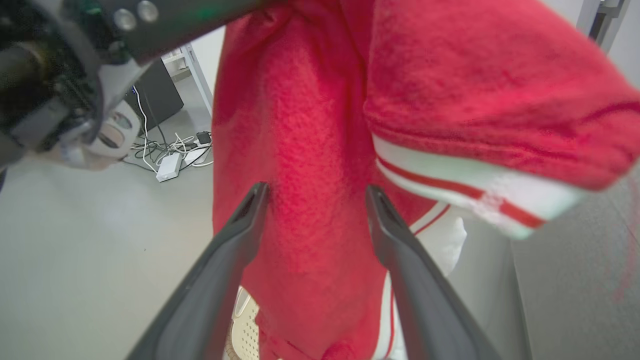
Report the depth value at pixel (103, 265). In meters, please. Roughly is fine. About 0.80 m.
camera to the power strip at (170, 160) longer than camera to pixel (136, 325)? Yes.
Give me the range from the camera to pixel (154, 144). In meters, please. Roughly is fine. About 1.51 m.
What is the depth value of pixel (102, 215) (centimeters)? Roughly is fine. About 102 cm.
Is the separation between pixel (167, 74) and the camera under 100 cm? No.
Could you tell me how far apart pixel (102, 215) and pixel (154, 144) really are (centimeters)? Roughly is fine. About 62 cm.
